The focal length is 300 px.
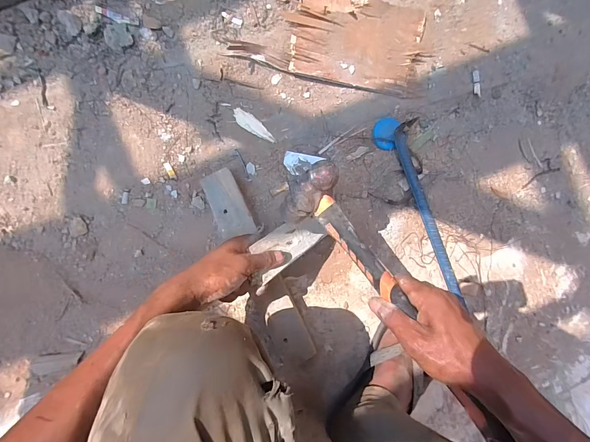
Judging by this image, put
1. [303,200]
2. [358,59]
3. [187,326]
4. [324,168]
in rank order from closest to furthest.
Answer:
[187,326] → [324,168] → [303,200] → [358,59]

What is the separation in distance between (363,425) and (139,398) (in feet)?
0.905

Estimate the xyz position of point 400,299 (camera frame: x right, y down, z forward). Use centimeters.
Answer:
(11.7, 8.6, 33.2)

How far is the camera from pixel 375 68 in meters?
0.489

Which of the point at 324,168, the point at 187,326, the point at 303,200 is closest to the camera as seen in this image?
the point at 187,326

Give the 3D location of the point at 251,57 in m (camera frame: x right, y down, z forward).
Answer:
(-0.070, -0.270, 0.492)

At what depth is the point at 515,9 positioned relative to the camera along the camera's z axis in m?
0.494

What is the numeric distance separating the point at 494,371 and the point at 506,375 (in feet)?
0.039

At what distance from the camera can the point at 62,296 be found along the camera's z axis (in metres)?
0.501

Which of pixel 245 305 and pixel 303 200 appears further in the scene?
pixel 245 305

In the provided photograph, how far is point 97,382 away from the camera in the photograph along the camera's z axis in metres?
0.273

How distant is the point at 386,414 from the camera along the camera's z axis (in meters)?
0.350

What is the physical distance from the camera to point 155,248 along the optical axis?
1.670 feet

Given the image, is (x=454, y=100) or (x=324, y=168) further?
(x=454, y=100)

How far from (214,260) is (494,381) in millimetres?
309

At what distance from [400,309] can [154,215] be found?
1.329 feet

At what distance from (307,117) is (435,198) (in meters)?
0.265

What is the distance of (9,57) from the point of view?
500 millimetres

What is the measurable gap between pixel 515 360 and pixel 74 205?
792 mm

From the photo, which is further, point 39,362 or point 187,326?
point 39,362

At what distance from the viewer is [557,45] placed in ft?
1.627

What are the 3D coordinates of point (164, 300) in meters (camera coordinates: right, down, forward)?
(-0.134, 0.081, 0.320)

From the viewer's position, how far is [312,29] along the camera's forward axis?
479mm
